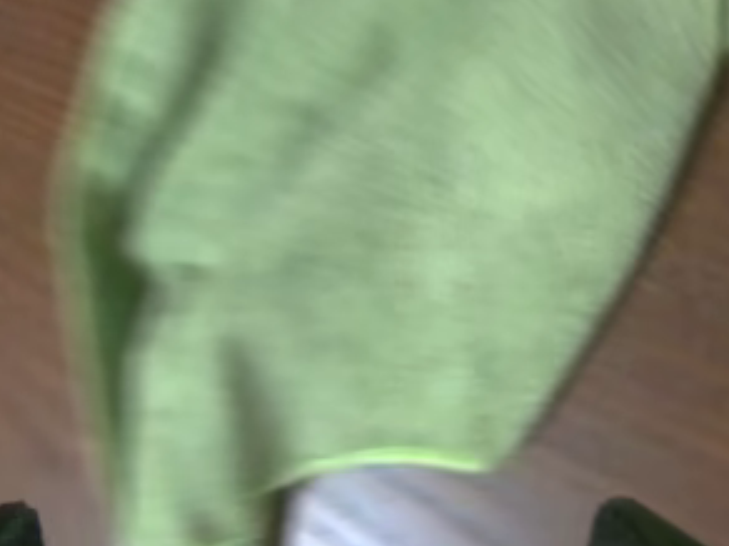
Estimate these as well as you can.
- the surface at 46,352 depth from viewpoint (cm): 29
- the surface at 570,382 distance from viewpoint (cm): 22
- estimated depth of the surface at 615,365 (cm): 21
- the surface at 213,544 camera range (cm): 26
- the surface at 722,479 distance to camera (cm): 20
- distance from camera to the surface at 662,312 (cm): 21
- the surface at 395,347 camera range (cm): 24
- Distance (the surface at 722,479, the surface at 213,544) (cm): 15
